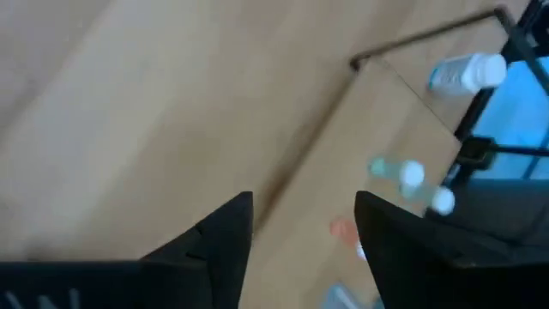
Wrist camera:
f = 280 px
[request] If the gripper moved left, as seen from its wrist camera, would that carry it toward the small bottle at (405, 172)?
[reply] no
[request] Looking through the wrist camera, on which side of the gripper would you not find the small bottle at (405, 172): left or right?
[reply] left
